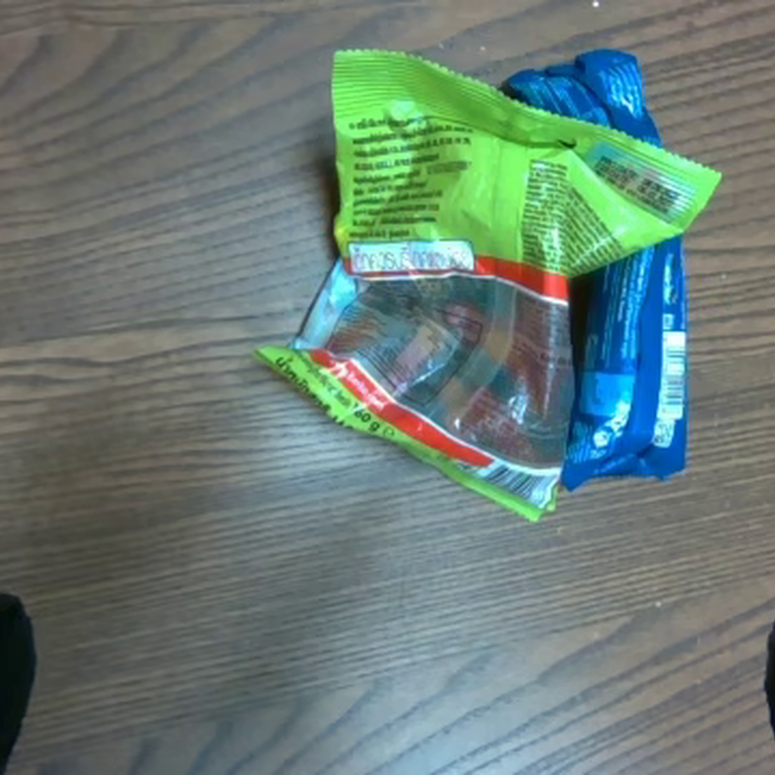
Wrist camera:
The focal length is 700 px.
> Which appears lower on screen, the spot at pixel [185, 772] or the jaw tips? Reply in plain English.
The spot at pixel [185, 772] is lower in the 2D image.
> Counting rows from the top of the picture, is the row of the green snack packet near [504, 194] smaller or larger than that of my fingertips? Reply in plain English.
The row number is smaller for the green snack packet near [504, 194].
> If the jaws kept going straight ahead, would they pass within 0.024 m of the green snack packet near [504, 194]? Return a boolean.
False
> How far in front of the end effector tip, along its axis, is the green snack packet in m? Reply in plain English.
0.181 m from the fingertips.
